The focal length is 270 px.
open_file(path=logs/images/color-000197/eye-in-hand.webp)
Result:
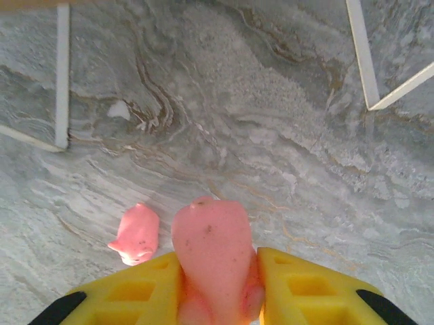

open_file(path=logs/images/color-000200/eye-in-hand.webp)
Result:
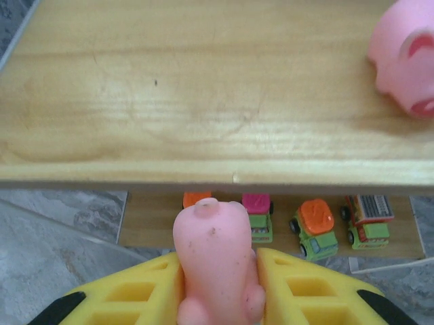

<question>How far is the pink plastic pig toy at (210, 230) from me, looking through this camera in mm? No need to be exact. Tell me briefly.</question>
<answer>78 millimeters or so.</answer>
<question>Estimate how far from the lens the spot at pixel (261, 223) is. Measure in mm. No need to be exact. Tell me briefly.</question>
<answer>It's roughly 235 millimeters from the lens.</answer>
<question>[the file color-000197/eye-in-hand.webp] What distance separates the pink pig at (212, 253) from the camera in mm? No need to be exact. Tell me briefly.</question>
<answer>Close to 74 millimeters.</answer>
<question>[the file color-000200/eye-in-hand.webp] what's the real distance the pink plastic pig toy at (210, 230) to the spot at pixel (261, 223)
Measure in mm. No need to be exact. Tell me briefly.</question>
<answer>Estimated: 165 millimeters.</answer>
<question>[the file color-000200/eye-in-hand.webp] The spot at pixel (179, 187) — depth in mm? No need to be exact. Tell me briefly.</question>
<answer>That's 104 millimeters.</answer>
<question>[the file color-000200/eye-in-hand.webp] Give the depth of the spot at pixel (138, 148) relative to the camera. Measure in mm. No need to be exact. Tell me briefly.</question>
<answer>Its depth is about 108 millimeters.</answer>
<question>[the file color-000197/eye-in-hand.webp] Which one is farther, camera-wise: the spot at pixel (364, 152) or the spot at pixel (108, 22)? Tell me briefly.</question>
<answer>The spot at pixel (108, 22) is further.</answer>
